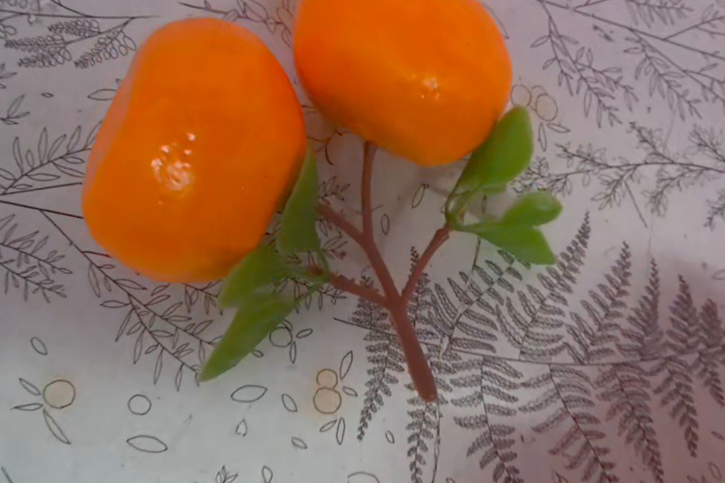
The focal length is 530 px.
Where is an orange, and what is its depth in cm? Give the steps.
Pixel: (201, 144)
Opposite edges: (137, 271), (258, 39)
Apparent size = sqrt((258 - 137)**2 + (271 - 39)**2) = 262 px
Real size ~ 6.1 cm
Distance = focal length * real size / apparent size = 530 * 6.1 / 262 = 12.3 cm
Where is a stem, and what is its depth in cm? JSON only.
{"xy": [402, 310], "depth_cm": 15.9}
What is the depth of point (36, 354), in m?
0.15
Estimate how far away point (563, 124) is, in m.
0.19
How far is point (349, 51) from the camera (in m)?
0.13
